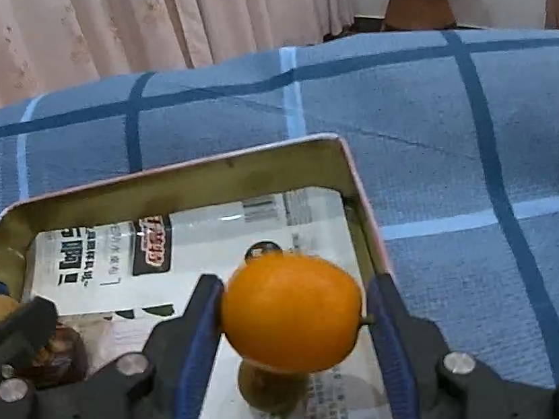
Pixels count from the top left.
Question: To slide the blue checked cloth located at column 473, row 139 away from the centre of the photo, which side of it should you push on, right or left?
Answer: left

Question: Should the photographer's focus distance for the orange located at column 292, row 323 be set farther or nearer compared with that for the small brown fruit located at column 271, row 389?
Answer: nearer

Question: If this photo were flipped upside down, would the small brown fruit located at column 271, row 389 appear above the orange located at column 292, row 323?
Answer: yes

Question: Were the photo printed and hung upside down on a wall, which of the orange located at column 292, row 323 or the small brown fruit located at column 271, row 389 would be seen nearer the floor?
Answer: the orange

